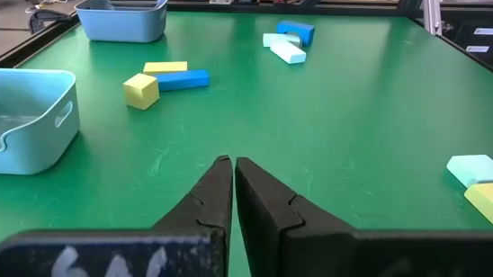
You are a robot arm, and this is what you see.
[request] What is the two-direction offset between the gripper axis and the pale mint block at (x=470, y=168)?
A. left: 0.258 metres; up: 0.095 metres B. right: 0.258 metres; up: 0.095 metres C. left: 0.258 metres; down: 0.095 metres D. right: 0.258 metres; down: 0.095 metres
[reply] D
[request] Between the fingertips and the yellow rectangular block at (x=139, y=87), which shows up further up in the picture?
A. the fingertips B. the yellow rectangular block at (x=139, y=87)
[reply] B
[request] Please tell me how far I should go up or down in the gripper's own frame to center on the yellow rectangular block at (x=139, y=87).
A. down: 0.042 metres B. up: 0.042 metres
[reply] A
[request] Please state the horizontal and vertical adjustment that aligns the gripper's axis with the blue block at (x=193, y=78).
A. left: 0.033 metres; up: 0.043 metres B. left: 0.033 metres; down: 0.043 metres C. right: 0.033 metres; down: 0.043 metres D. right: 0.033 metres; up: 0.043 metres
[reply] B
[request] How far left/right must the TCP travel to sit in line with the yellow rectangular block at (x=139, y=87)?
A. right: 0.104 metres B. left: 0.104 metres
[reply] B
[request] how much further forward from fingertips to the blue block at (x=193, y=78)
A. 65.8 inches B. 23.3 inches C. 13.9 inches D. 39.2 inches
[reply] C
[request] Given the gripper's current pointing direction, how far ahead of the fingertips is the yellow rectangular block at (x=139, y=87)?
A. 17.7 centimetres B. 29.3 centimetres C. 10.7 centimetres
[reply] B
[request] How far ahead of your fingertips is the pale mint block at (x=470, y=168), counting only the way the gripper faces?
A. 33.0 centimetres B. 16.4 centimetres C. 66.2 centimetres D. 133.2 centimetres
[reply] B
